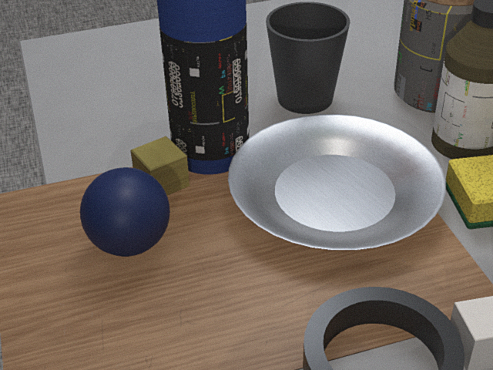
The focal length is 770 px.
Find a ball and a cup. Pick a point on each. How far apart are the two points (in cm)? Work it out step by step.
Ball: at (125, 211), depth ≈ 54.2 cm
Cup: at (306, 59), depth ≈ 68.5 cm
Offset across the image ≈ 19.1 cm
Depth offset = 68.5 - 54.2 = 14.3 cm
Straight-line distance = sqrt(offset across the image^2 + depth offset^2) = sqrt(19.1^2 + 14.3^2) = 23.9 cm
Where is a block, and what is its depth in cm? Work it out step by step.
Pixel: (162, 163)
Opposite edges: (151, 142), (172, 193)
Size in the image = sqrt((172 - 151)^2 + (193 - 142)^2) = 55 px
Real size ≈ 4.6 cm
Depth = focal length * real size / size in the image = 770 * 4.6 / 55 = 64.4 cm
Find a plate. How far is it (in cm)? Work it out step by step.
Pixel: (337, 182)
Opposite edges: (229, 181), (445, 181)
Size in the image = 445 - 229 = 216 px
Real size ≈ 17.4 cm
Depth = focal length * real size / size in the image = 770 * 17.4 / 216 = 62.0 cm
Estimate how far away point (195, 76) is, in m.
0.600
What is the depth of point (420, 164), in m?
0.640
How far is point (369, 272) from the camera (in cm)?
56.7
